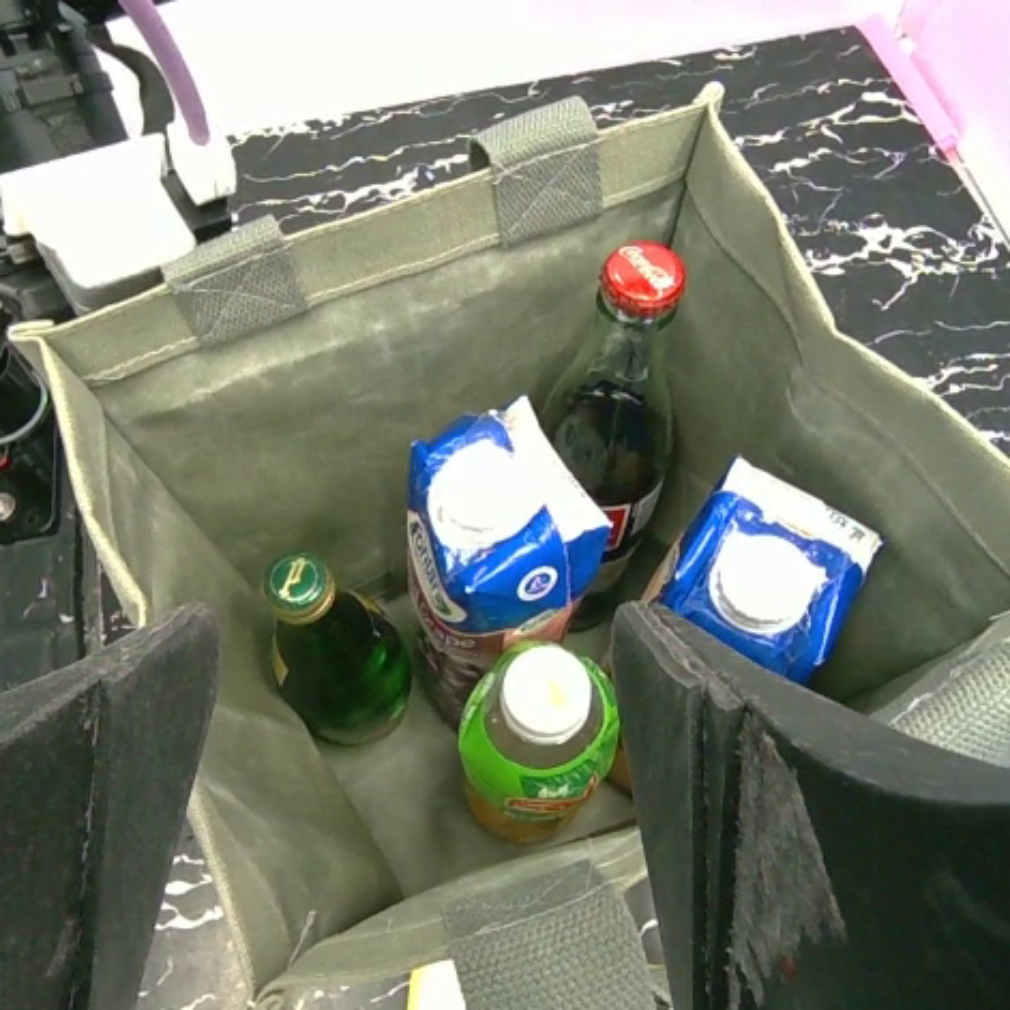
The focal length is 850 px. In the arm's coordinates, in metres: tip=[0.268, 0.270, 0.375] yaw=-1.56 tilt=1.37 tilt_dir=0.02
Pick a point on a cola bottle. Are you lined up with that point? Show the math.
Cola bottle: at (622, 408)
Going straight down, the gripper lands at: (454, 858)
Error right in the picture ≈ 0.071 m
Error up in the picture ≈ 0.139 m
Picture right, in the arm's axes = (cos(yaw), sin(yaw)) = (cos(-1.56), sin(-1.56)) = (0.011, -1.000)
Picture up, in the arm's axes = (-sin(yaw), cos(yaw)) = (1.000, 0.011)
Move = error right * picture right + error up * picture up = 0.071 * (0.011, -1.000) + 0.139 * (1.000, 0.011) = (0.140, -0.069) m
Target = tip + move = (0.268, 0.270) + (0.140, -0.069) = (0.408, 0.201) m
Distance to move = sqrt(0.140^2 + (-0.069)^2) = 0.156 m
Lined up (within 0.02 m)? 0.156 >= 0.02, so no
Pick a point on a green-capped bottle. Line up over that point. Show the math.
Green-capped bottle: at (541, 740)
Going straight down, the gripper lands at: (454, 858)
Error right in the picture ≈ 0.033 m
Error up in the picture ≈ 0.014 m
Picture right, in the arm's axes = (cos(yaw), sin(yaw)) = (cos(-1.56), sin(-1.56)) = (0.011, -1.000)
Picture up, in the arm's axes = (-sin(yaw), cos(yaw)) = (1.000, 0.011)
Move = error right * picture right + error up * picture up = 0.033 * (0.011, -1.000) + 0.014 * (1.000, 0.011) = (0.014, -0.033) m
Target = tip + move = (0.268, 0.270) + (0.014, -0.033) = (0.282, 0.237) m
Distance to move = sqrt(0.014^2 + (-0.033)^2) = 0.036 m
Lined up already (within 0.02 m)? 0.036 >= 0.02, so no
